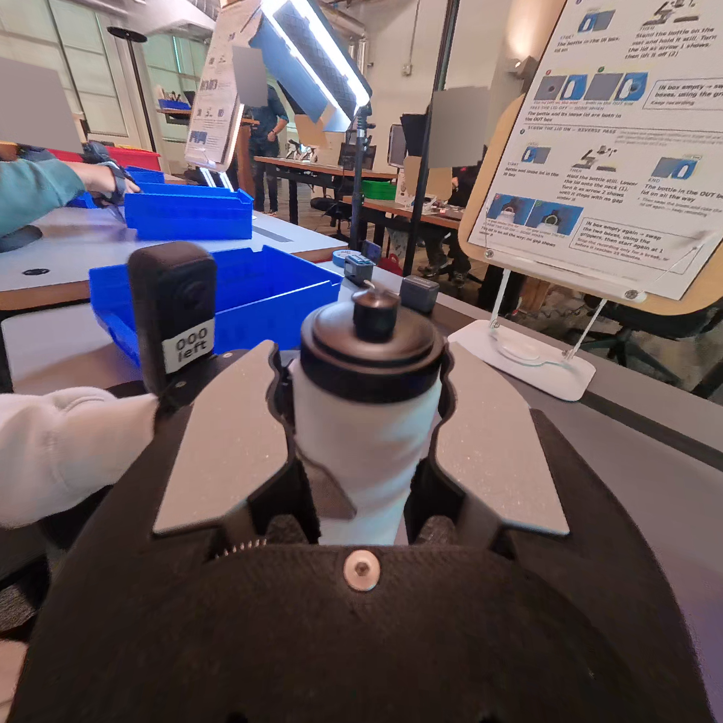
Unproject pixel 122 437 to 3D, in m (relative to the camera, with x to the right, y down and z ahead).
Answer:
(-0.181, 0.057, 0.230)

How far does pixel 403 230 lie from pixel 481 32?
3.63 metres

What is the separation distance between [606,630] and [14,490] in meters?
0.35

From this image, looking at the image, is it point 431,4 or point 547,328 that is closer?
point 547,328

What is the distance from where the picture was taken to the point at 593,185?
400 mm

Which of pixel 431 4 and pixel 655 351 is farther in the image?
pixel 431 4

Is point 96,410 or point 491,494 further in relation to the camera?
point 96,410

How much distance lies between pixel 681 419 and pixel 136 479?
25.39 inches

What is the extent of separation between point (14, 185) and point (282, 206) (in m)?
4.40

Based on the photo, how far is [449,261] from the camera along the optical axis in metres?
2.81

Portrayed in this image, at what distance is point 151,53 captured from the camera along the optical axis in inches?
188.07

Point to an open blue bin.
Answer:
(266,289)

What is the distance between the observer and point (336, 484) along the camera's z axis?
5.77 inches

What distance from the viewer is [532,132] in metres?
0.44

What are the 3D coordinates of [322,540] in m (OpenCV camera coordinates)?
(-0.022, 0.102, 0.173)

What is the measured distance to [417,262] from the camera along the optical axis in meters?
3.32

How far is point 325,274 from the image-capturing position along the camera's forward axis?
1.679 ft

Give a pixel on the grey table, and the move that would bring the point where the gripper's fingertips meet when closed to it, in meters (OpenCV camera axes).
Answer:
(626, 469), offset (0.311, 0.135, 0.211)

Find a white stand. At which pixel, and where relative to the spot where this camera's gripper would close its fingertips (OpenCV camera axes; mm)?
(520,360), offset (276, 6, 378)

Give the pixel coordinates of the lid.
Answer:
(371,352)

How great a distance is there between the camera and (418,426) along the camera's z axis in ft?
0.45

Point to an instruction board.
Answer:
(610, 137)
